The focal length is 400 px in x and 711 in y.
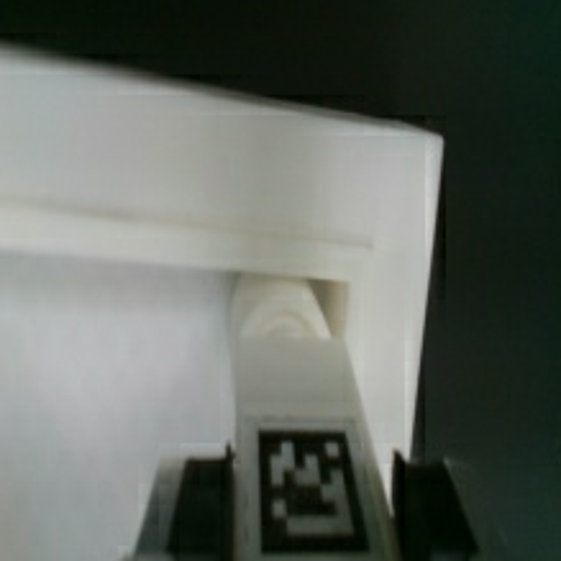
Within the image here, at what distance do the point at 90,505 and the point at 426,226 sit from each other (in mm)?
134

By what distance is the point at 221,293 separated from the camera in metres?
0.15

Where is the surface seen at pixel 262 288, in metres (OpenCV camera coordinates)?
(-0.006, 0.001, 0.130)

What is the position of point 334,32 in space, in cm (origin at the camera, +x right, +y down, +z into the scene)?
(1.9, -4.9, 14.1)

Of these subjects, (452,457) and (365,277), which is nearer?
(365,277)

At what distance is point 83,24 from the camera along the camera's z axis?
12.8cm

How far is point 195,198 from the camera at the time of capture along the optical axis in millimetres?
117

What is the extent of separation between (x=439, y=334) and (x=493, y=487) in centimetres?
5.5

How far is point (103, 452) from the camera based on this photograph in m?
0.15

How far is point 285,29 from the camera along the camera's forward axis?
5.44 inches

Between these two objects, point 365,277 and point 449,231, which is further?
point 449,231

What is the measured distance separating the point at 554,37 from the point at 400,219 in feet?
0.28

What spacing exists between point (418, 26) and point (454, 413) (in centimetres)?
9.3

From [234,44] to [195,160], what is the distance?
0.113 ft

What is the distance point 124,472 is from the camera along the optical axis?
0.508 ft

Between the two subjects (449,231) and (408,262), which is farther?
(449,231)

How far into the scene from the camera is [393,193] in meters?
0.12

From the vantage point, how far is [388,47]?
14.5cm

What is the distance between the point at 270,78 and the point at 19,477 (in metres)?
0.12

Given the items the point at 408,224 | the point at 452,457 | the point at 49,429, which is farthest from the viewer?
the point at 452,457

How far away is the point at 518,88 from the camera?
15.5 centimetres

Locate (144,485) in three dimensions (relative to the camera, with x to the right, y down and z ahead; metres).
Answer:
(-0.052, 0.044, 0.157)

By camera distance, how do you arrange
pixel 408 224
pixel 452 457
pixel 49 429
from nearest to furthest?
pixel 408 224 < pixel 49 429 < pixel 452 457
